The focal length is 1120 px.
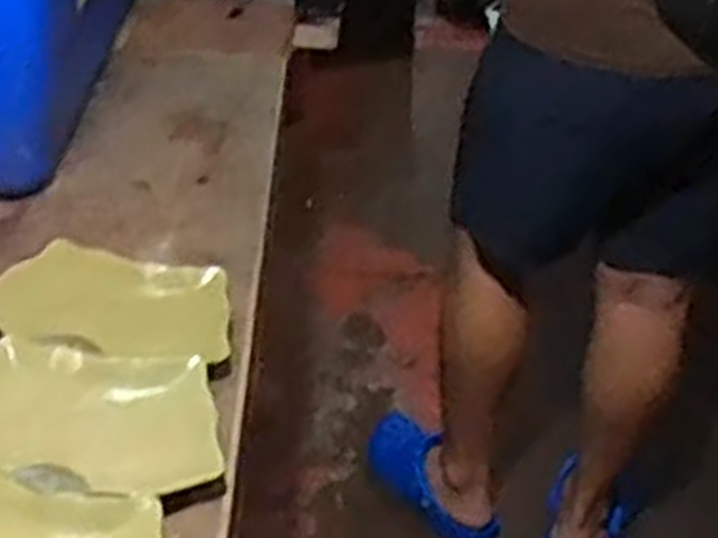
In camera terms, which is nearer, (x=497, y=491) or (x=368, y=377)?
(x=497, y=491)

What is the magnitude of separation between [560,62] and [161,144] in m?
0.47

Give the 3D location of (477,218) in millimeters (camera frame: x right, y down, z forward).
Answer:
(150, -66, 1470)

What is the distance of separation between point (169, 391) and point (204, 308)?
119 mm

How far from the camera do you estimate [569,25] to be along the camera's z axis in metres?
1.24

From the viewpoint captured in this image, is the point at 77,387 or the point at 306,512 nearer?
the point at 77,387

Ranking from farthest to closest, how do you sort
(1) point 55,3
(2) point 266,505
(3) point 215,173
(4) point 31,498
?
(2) point 266,505 → (3) point 215,173 → (1) point 55,3 → (4) point 31,498

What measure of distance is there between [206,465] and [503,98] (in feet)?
2.32

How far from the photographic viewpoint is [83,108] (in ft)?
4.15

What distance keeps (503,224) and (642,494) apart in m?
0.62

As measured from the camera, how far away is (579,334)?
1.54 m

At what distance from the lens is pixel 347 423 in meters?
1.93

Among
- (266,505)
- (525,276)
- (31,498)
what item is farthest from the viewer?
(266,505)

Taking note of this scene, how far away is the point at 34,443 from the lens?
806 mm

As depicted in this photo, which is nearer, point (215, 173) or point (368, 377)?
point (215, 173)

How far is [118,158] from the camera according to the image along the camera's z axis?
1.18 m

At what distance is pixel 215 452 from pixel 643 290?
780 millimetres

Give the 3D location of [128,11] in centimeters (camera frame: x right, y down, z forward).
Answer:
(-30.5, -34.2, 144.2)

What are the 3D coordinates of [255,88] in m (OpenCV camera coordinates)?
(-0.122, -0.215, 1.315)

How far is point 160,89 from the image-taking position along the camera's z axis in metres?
1.31

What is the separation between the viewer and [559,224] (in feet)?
4.79

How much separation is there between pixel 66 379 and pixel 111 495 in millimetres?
119

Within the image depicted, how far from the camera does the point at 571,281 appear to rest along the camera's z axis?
1.49m
